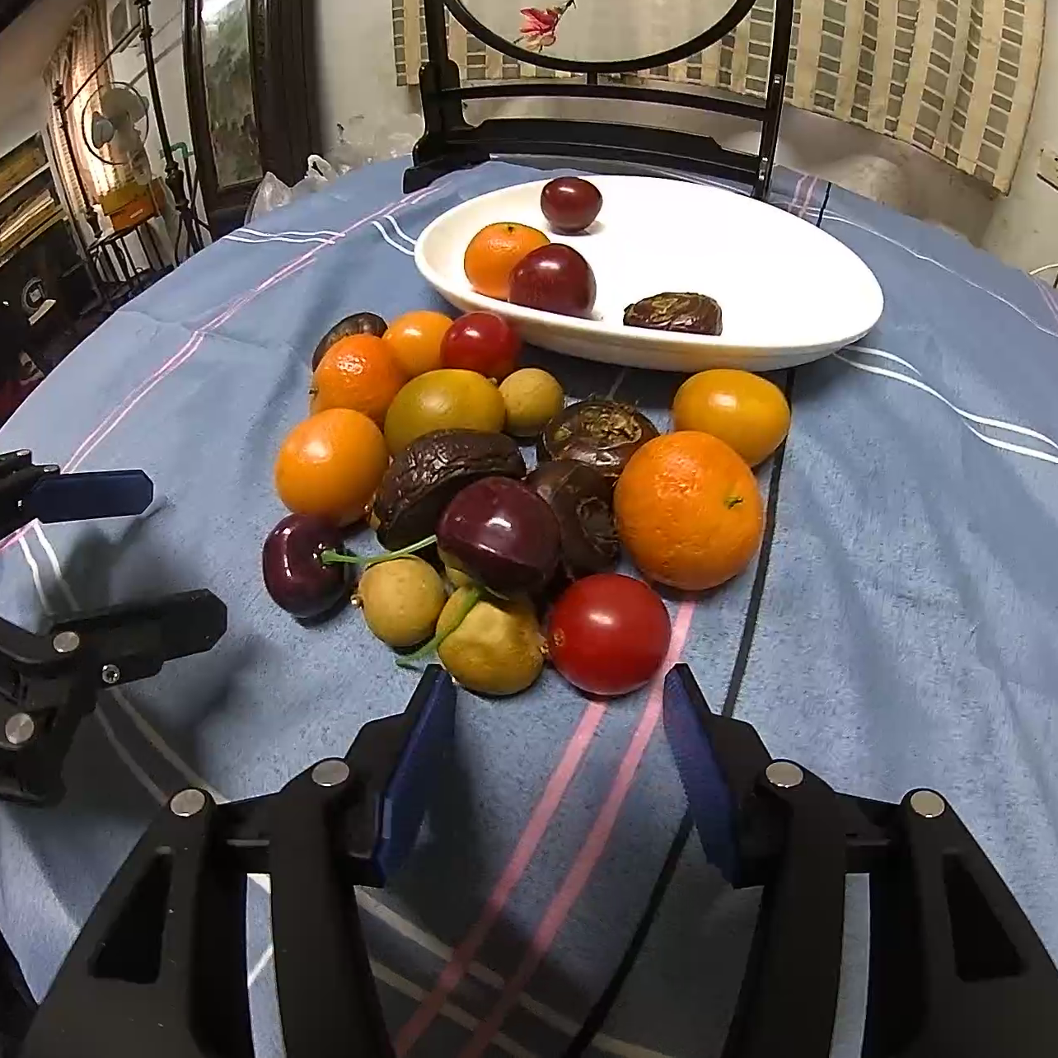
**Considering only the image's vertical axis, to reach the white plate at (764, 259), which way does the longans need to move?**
up

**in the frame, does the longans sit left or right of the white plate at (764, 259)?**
left

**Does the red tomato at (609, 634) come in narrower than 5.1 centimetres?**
yes

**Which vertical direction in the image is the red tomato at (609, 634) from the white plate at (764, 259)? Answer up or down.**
down

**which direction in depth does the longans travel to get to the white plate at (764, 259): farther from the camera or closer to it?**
farther

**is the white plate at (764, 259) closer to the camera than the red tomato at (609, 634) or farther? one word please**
farther

